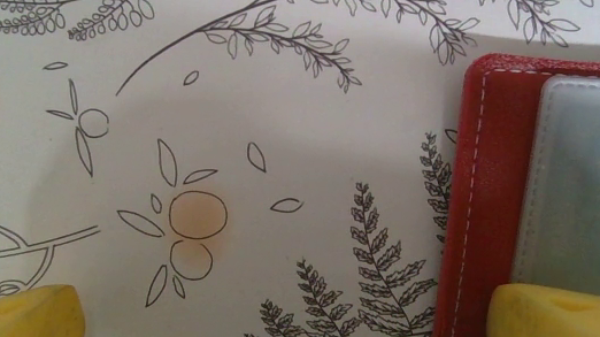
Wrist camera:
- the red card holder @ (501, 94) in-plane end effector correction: right: 3.8 centimeters / up: 4.2 centimeters
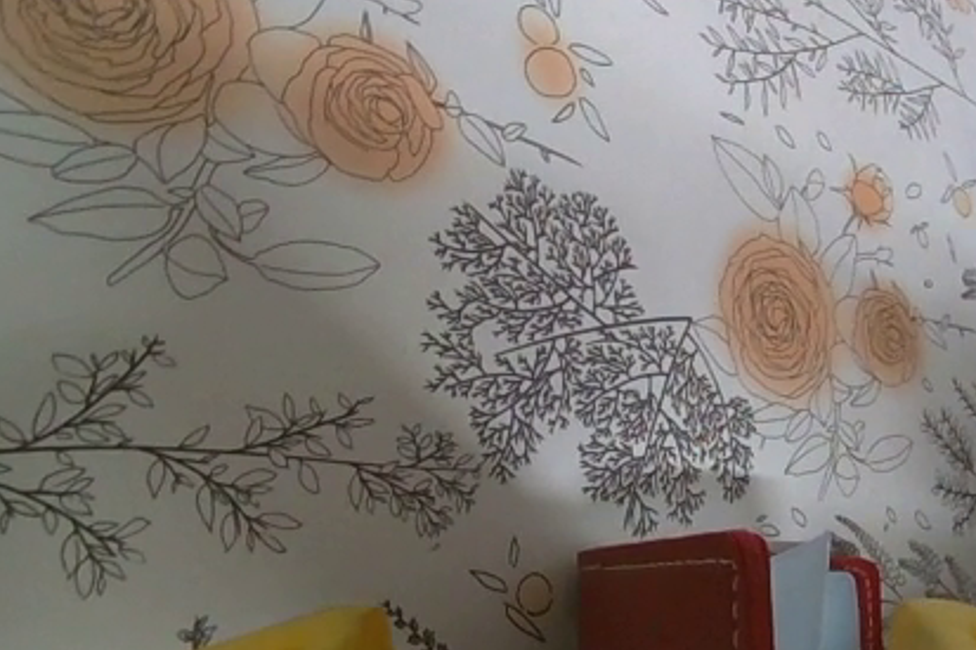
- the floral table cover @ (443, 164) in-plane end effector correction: left: 3.6 centimeters / up: 2.2 centimeters
